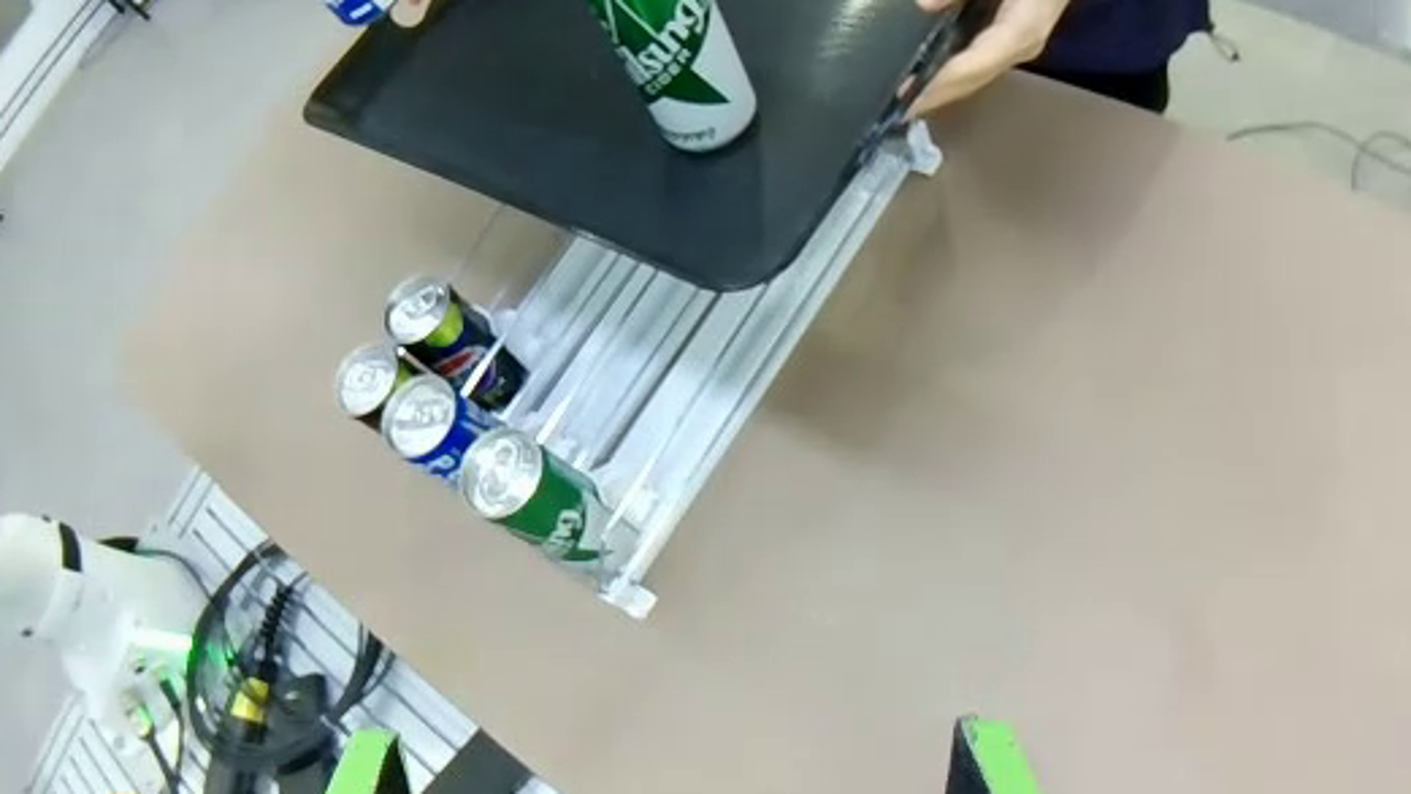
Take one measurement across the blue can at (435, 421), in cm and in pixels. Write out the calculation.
Real span ≈ 4.7 cm
Edges: (406, 460), (456, 395)
Apparent span = √((456 - 406)² + (460 - 395)²) = 82 px
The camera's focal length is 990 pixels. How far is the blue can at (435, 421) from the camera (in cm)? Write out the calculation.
Depth = focal length · real span / apparent span = 990 · 4.7 / 82 = 56.7 cm
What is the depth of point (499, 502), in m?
0.514
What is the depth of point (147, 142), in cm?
279.0
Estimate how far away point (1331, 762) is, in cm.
44.0
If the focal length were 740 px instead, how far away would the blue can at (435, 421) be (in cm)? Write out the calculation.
Depth = focal length · real span / apparent span = 740 · 4.7 / 82 = 42.4 cm
